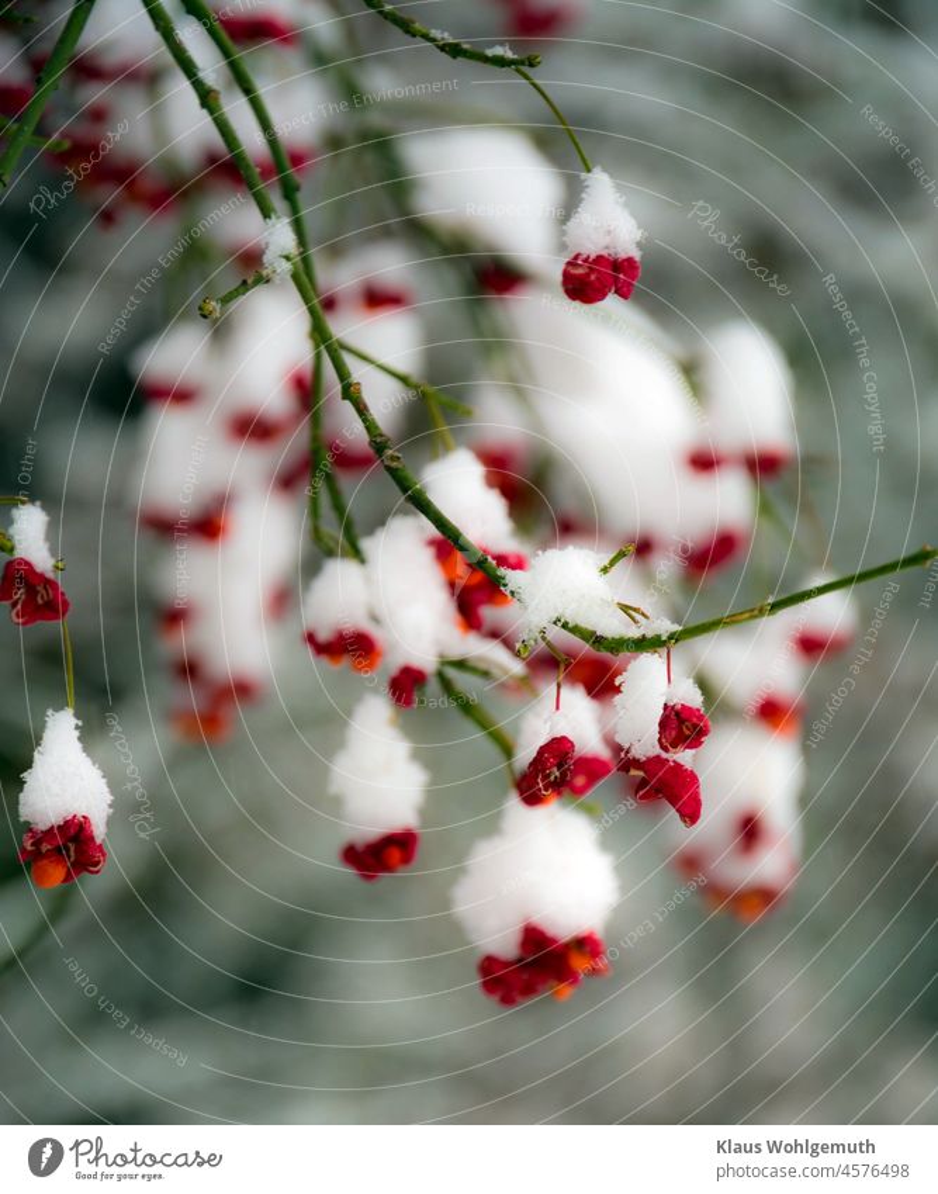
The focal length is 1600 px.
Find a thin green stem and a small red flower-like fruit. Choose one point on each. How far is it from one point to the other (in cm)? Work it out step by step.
Thin green stem: pixel (409, 380), depth ≈ 18.8 cm
Small red flower-like fruit: pixel (542, 966), depth ≈ 18.7 cm
Offset across the image ≈ 7.0 cm
Depth offset = 18.8 − 18.7 = 0.1 cm
Total distance = √(offset across the image² + depth offset²) = √(7.0² + 0.1²) = 7.0 cm
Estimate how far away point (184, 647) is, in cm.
24.9
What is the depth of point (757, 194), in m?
0.250
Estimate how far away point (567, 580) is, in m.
0.168
